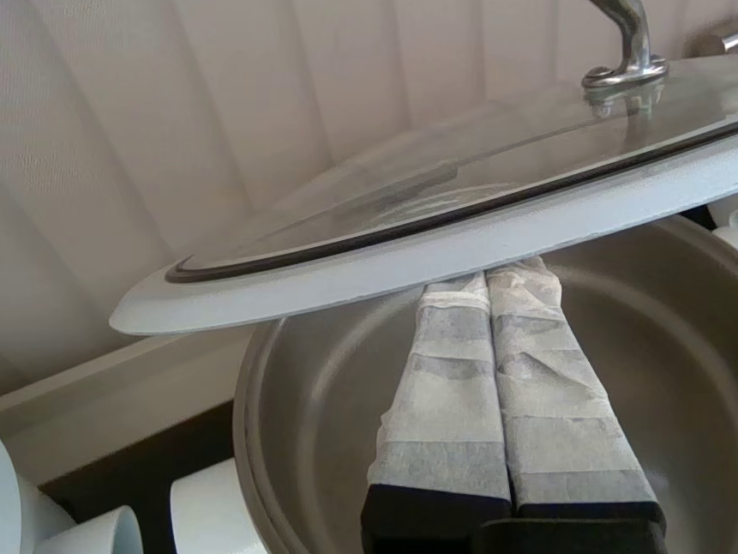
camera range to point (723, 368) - 339 millimetres
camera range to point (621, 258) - 400 millimetres
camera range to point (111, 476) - 427 millimetres
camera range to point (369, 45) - 448 millimetres
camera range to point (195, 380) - 478 millimetres
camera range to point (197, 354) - 499 millimetres
